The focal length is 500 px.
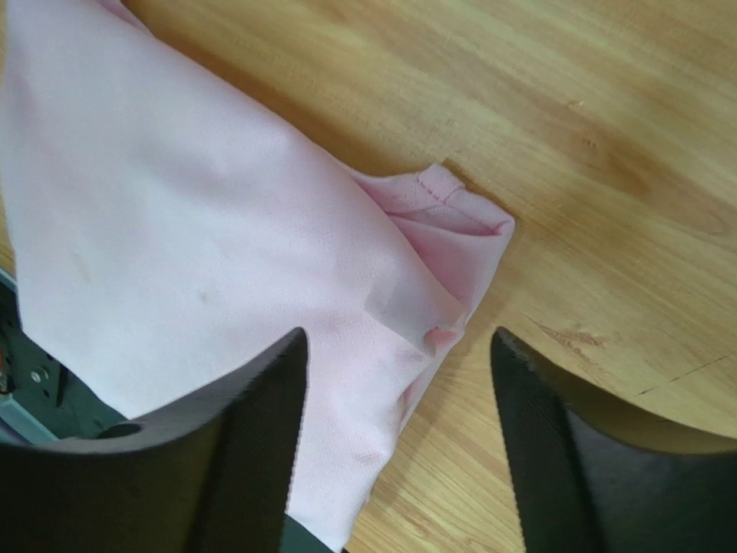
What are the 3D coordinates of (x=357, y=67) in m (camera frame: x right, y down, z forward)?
(-0.004, -0.080, 0.189)

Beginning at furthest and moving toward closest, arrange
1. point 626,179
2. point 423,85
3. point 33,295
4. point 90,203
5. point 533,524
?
point 33,295 > point 90,203 > point 423,85 > point 626,179 > point 533,524

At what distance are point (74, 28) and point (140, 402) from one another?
18.1 centimetres

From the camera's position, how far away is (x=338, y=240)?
0.180 m

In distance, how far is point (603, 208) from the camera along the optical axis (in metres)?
0.164

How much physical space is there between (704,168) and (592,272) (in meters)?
0.048

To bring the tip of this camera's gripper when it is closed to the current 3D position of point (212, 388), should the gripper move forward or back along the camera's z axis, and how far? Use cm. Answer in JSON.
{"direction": "back", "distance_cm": 5.0}

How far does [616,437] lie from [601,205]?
0.391 feet

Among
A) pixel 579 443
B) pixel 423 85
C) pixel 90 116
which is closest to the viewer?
pixel 579 443

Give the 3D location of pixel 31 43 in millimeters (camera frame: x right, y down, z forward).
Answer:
(-145, -101, 223)

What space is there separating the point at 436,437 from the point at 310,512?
0.231 feet

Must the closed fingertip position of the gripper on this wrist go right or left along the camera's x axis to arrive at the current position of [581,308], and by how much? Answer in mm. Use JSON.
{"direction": "right", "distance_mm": 69}

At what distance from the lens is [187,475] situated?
0.068 m

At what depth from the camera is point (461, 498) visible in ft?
0.791

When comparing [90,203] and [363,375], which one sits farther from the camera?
[90,203]

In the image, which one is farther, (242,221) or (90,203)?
(90,203)

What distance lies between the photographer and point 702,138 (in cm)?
14.4

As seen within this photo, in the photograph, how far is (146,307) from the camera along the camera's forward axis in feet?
0.838

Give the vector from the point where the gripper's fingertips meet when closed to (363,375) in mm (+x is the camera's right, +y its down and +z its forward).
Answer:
(-12, 22, 45)

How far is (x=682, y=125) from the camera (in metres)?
0.145

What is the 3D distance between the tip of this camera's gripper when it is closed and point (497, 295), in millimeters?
62

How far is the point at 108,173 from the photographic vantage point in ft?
0.766

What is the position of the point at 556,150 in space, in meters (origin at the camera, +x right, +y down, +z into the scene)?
(0.065, -0.043, 0.165)

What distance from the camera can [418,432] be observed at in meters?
0.239

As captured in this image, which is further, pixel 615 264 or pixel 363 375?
pixel 363 375

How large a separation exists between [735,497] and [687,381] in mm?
155

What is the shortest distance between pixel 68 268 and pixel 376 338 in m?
0.185
